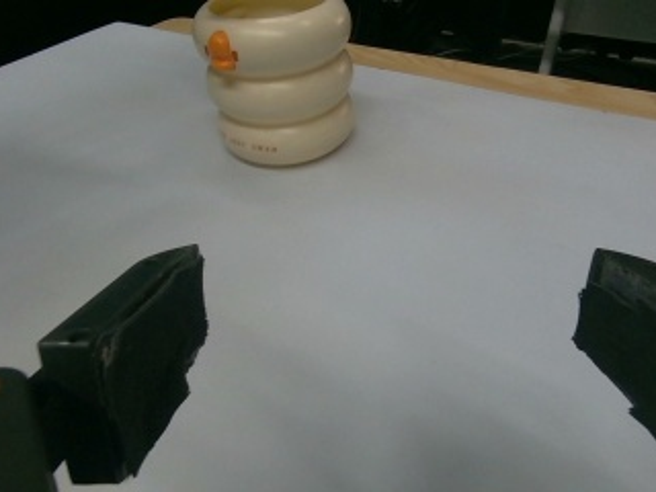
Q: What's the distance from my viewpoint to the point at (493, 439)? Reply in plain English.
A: The depth is 17.1 centimetres.
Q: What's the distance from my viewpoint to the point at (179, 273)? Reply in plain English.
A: The depth is 8.2 centimetres.
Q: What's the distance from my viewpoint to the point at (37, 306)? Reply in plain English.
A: The depth is 24.3 centimetres.
